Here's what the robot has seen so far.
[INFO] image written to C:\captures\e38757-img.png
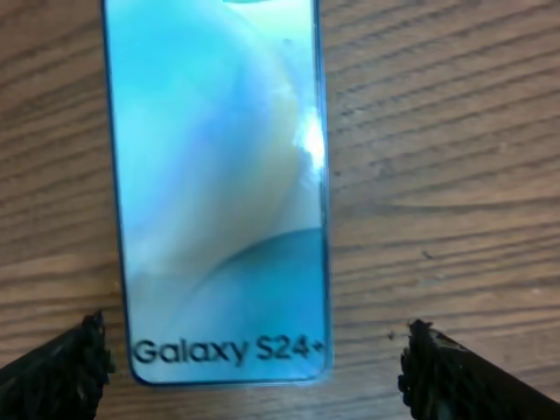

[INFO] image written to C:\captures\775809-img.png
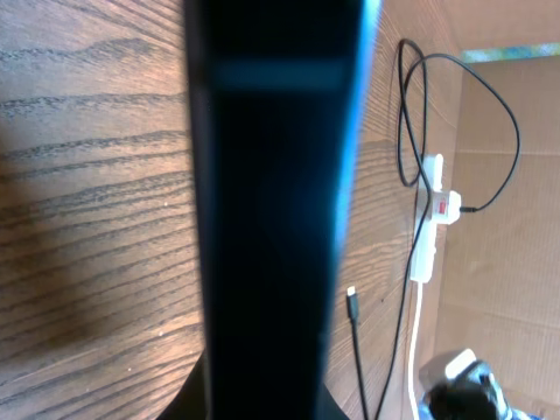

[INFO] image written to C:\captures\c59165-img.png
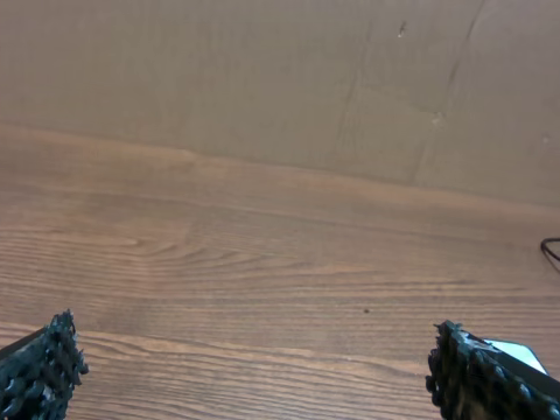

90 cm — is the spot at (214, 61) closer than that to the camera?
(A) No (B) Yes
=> B
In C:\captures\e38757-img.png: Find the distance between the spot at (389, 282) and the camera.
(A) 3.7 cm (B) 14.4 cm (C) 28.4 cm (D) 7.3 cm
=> B
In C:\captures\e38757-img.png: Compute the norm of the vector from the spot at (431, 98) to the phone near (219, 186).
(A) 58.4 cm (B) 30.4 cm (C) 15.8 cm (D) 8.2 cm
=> D
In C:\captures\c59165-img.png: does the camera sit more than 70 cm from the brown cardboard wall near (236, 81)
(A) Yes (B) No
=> B
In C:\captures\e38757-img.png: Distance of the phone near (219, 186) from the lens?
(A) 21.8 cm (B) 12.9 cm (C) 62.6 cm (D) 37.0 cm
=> B
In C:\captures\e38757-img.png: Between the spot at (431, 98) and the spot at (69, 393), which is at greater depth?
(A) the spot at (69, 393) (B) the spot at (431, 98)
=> B
